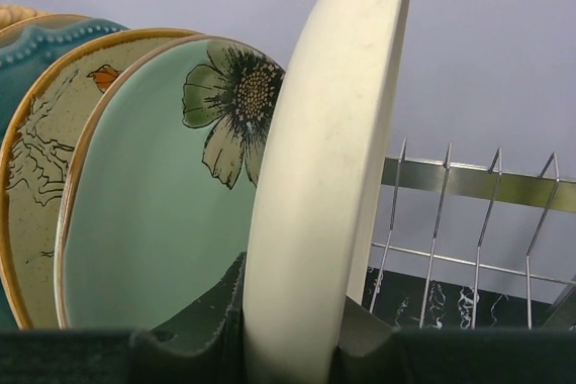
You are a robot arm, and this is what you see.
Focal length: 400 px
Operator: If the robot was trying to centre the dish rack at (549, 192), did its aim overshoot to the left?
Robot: yes
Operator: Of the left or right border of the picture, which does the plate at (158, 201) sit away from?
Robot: right
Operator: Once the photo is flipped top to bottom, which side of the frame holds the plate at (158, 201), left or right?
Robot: left
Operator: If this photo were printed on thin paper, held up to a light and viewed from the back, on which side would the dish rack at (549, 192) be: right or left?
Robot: left
